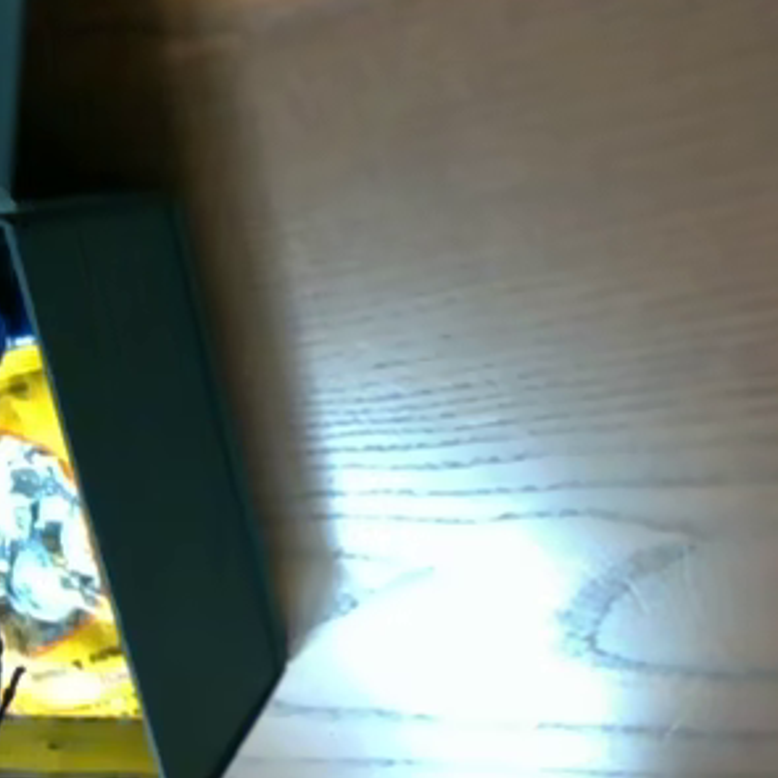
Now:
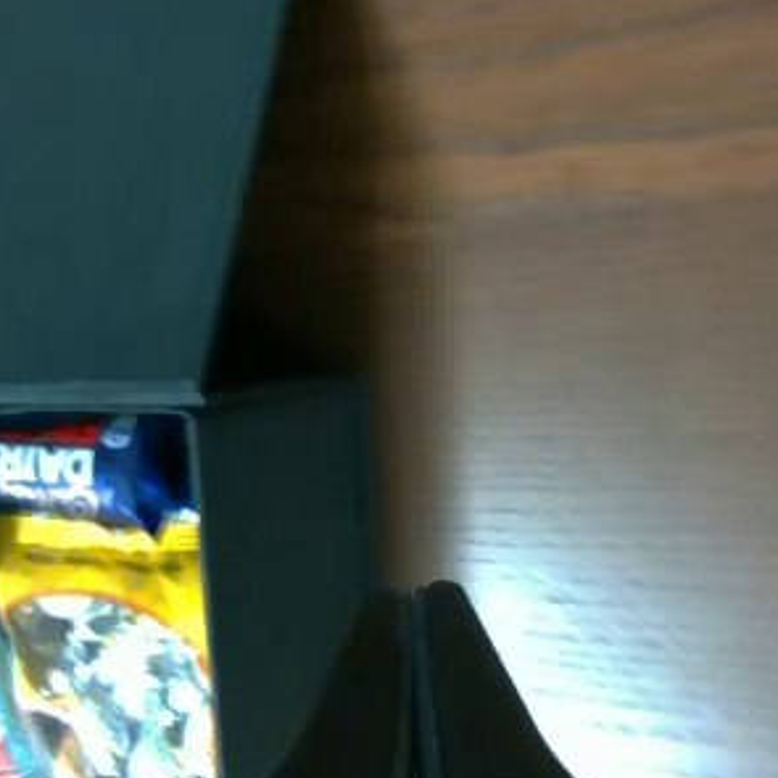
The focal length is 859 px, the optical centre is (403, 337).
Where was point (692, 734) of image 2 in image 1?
[506, 454]
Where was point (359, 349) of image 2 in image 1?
[170, 168]
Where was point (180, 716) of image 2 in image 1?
[54, 524]
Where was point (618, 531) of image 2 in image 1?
[425, 294]
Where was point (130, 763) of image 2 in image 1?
[13, 576]
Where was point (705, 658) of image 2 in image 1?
[511, 389]
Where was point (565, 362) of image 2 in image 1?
[359, 149]
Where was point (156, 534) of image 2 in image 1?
out of view
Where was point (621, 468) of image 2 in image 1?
[420, 237]
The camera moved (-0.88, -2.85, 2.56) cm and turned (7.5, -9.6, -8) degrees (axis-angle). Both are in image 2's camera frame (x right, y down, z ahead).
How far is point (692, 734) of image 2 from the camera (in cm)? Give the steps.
Same point in image 1: (506, 454)
Lens distortion: small
Corrected for the turn = (506, 454) rotated by (-7.5, 9.6, 8) degrees = (634, 602)
Shift in y = 602 - 734 = -132 px
Pixels from centre = 602 - 337 = 265 px
Depth = (focal length * move down - pixels from centre * move ahead) / shift = (859 * (-2.85) - 265 * 2.56) / (-132) = (-2448.15 - 678.4) / (-132) = -3126.55 / (-132) = 23.7 cm
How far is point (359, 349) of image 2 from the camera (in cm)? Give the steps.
Same point in image 1: (170, 168)
Lens distortion: small
Corrected for the turn = (170, 168) rotated by (-7.5, 9.6, 8) degrees = (338, 266)
Shift in y = 266 - 349 = -83 px
Pixels from centre = 266 - 337 = -71 px
Depth = (focal length * move down - pixels from centre * move ahead) / shift = (859 * (-2.85) - (-71) * 2.56) / (-83) = (-2448.15 - (-181.76)) / (-83) = -2266.39 / (-83) = 27.3 cm
